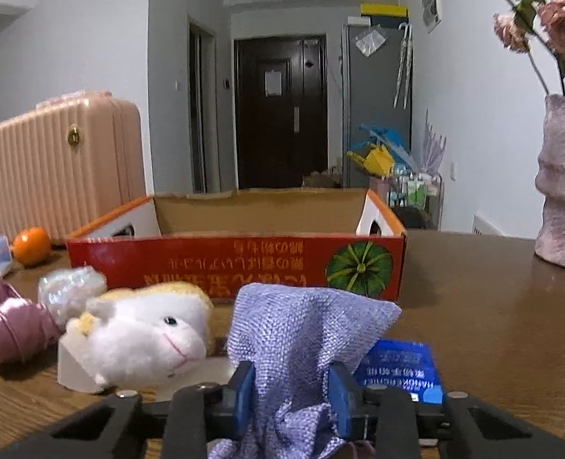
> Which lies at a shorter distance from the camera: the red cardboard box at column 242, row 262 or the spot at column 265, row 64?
Closer: the red cardboard box at column 242, row 262
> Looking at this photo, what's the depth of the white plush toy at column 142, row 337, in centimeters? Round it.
It's about 16 centimeters away.
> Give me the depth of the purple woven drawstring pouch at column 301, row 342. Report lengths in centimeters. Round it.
That's 13 centimeters.
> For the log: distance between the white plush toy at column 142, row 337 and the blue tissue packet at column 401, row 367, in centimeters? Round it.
The distance is about 14 centimeters.
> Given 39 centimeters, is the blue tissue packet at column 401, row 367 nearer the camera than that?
yes
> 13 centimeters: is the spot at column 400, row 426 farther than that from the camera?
no
